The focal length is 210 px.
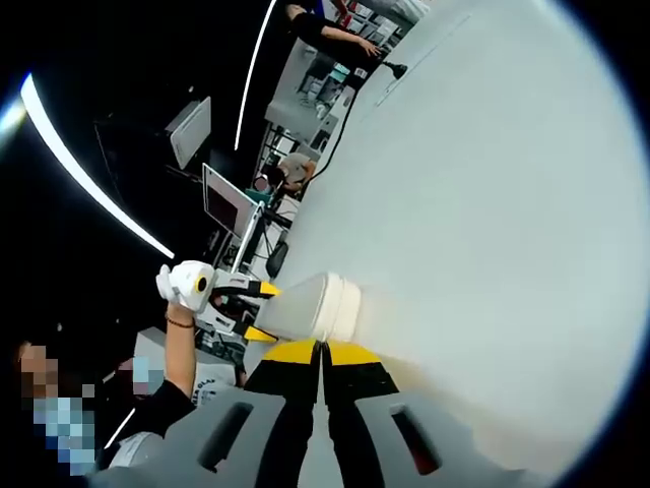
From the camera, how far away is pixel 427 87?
0.977 ft

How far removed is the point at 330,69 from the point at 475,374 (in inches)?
152.73

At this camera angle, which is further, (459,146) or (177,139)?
(177,139)

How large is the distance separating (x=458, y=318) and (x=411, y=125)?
0.321 meters

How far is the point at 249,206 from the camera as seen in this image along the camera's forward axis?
25.50 inches

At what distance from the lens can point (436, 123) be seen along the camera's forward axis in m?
0.237

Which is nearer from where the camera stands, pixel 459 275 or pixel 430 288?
pixel 459 275

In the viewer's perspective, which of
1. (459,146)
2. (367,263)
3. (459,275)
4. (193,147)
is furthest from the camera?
(193,147)

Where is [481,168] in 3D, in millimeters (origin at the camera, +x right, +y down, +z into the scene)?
(144, -68, 145)

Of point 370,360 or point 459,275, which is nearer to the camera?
point 370,360

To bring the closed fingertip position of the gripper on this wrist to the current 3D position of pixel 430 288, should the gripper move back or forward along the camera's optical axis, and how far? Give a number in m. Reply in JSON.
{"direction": "forward", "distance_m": 0.031}

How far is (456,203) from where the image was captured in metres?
0.165

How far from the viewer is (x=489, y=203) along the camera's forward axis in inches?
5.09

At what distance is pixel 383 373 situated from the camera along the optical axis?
0.242ft

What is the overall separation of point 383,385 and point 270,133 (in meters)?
5.992

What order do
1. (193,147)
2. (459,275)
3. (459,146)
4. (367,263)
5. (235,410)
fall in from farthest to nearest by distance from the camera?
(193,147)
(367,263)
(459,146)
(459,275)
(235,410)

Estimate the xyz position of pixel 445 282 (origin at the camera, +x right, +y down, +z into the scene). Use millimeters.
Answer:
(97, 30, 147)

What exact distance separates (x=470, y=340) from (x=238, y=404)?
0.134 m

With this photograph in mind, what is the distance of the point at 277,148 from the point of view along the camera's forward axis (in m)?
5.155

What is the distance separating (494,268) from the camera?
0.109m

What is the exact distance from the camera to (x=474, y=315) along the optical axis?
109 millimetres

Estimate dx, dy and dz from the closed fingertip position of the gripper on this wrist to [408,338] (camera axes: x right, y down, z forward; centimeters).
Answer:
(5.9, 2.2, 2.5)

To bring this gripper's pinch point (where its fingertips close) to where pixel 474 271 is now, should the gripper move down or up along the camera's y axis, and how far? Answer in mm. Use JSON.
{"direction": "up", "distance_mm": 35}

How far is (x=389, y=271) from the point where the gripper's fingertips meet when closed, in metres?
0.110

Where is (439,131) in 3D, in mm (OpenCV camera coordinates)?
(155, -148, 225)

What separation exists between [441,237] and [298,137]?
536.8cm

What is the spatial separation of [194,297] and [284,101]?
5295 millimetres
